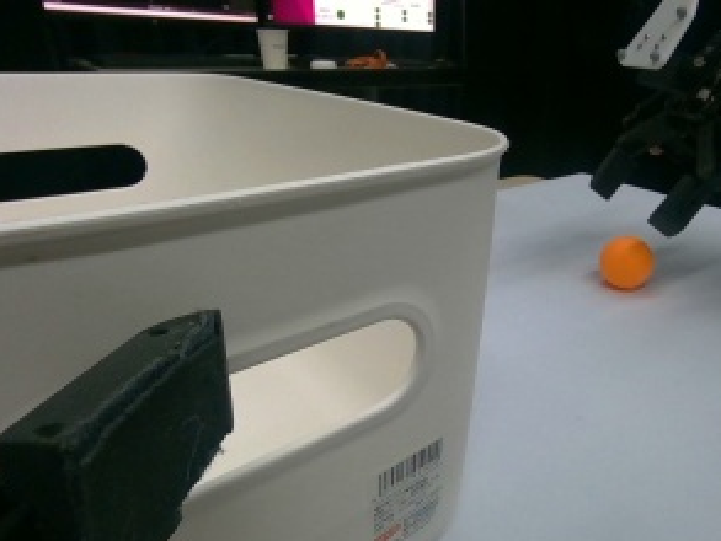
The real width of the orange ball is roughly 3.8 centimeters.
